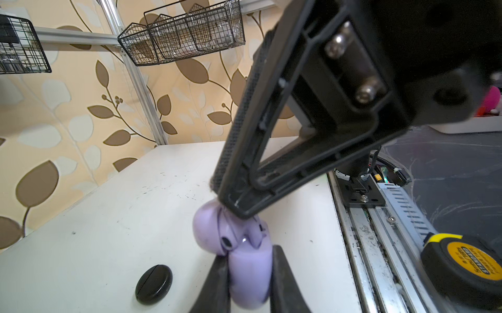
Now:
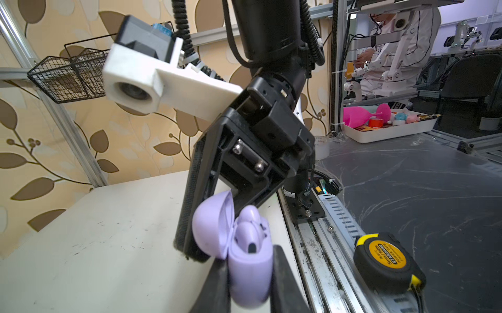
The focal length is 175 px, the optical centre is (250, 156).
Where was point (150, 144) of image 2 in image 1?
[205, 112]
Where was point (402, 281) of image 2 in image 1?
[495, 296]
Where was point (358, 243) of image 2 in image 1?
[431, 240]
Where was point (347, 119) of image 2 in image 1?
hidden
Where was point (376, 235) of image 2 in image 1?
[460, 236]
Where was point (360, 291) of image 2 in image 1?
[425, 291]
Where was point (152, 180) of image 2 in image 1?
[204, 145]
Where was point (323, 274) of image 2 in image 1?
[377, 263]
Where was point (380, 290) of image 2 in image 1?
[455, 299]
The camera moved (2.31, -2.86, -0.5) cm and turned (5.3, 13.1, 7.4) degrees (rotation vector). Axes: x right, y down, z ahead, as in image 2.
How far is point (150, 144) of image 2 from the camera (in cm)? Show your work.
Same point in image 1: (205, 112)
Lens distortion: small
With the camera's turn undone = (205, 112) rotated by (-5.3, -13.1, -7.4) degrees = (155, 135)
Shift in y = 135 - 144 = -9 px, too small to triangulate
Depth: about 72.3 cm
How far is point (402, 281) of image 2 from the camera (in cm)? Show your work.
Same point in image 1: (495, 296)
Lens distortion: small, but non-square pixels can throw off triangulation
Depth: about 21.5 cm
